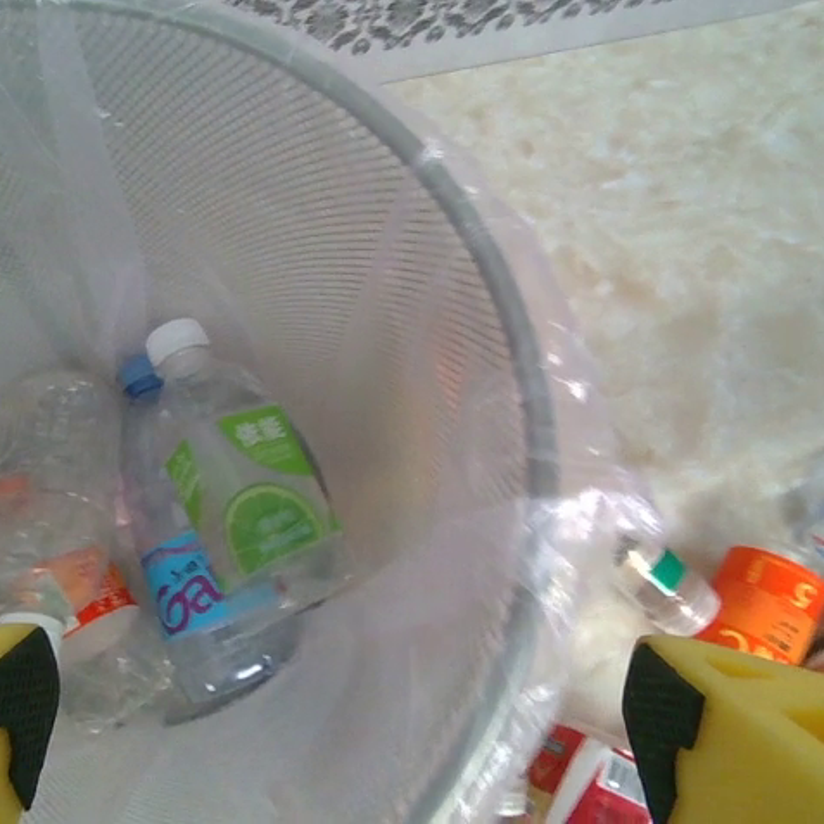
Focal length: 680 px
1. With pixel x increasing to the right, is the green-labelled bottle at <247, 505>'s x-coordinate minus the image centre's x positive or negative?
negative
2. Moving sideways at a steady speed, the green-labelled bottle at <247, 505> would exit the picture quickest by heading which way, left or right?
left
